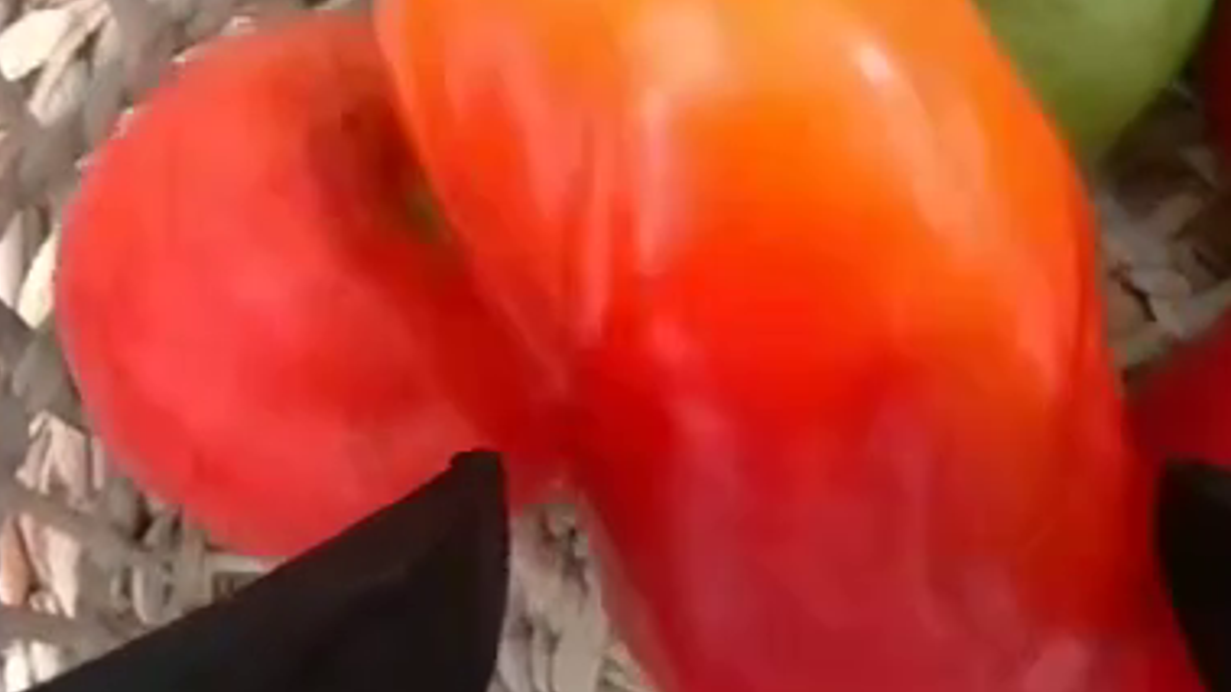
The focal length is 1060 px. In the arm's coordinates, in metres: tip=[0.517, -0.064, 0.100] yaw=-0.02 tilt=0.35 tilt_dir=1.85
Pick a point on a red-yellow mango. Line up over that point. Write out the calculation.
Red-yellow mango: pixel (758, 310)
Spot straight below the gripper: (850, 495)
Gap right in the image: about -0.008 m
Gap up in the image: about 0.020 m
Image right, in the arm's axes = (cos(yaw), sin(yaw)) = (cos(-0.02), sin(-0.02)) = (1.000, -0.020)
Image up, in the arm's axes = (-sin(yaw), cos(yaw)) = (0.020, 1.000)
Move = gap right * image right + gap up * image up = -0.008 * (1.000, -0.020) + 0.020 * (0.020, 1.000) = (-0.008, 0.020) m
Target = tip + move = (0.517, -0.064) + (-0.008, 0.020) = (0.509, -0.044) m
Length of the move = sqrt((-0.008)^2 + 0.020^2) = 0.022 m
Lined up to begin with (within 0.02 m)? 0.022 >= 0.02, so no
